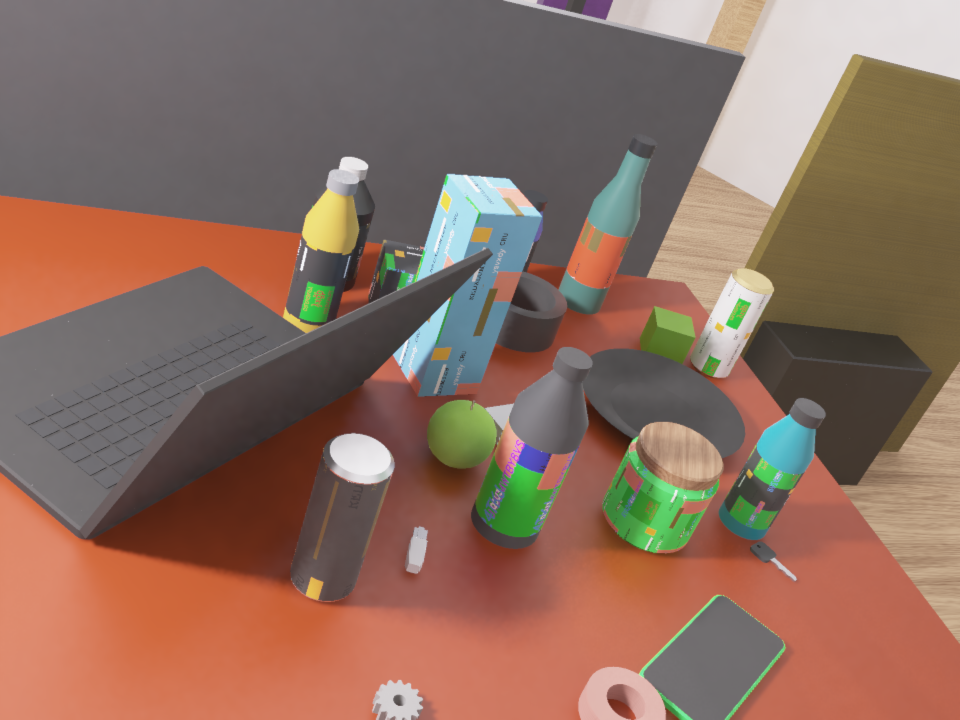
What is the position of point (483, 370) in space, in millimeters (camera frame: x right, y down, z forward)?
(4, 11, 1061)

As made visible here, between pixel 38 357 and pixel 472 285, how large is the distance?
400 millimetres

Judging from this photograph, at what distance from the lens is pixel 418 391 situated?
1.041m

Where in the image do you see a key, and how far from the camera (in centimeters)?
[769, 556], 99.6 centimeters

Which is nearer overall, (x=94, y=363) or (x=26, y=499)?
(x=26, y=499)

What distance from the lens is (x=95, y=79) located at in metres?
1.176

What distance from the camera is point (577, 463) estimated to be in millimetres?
1033

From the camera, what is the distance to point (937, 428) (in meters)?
3.171

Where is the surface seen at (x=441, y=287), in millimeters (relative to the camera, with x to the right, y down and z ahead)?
(-33, -62, 867)

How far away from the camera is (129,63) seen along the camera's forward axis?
1.176 m

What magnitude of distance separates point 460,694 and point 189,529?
9.89 inches

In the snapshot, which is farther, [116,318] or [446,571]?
[116,318]

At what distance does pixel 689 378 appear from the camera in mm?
1208

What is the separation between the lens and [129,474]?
70.1 cm

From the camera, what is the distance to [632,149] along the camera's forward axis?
119.3 centimetres

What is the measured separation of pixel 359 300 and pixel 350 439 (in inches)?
17.22

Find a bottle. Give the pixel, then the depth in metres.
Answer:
(324, 255), 1.020 metres

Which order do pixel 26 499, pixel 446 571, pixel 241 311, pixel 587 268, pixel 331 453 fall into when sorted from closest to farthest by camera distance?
pixel 331 453
pixel 26 499
pixel 446 571
pixel 241 311
pixel 587 268

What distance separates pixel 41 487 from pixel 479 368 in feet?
1.457
